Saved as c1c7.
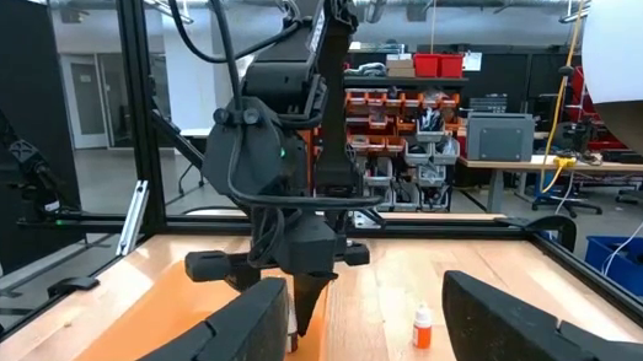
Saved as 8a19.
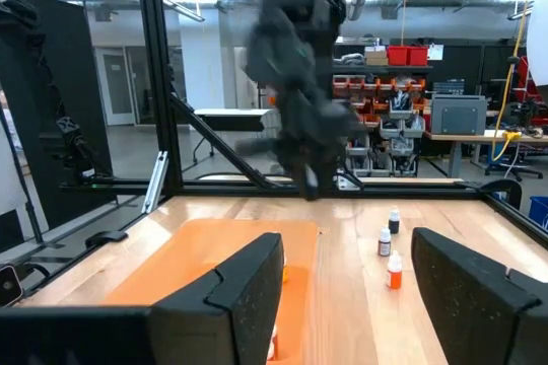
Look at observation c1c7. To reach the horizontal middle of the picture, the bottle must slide left.
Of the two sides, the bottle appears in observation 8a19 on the right.
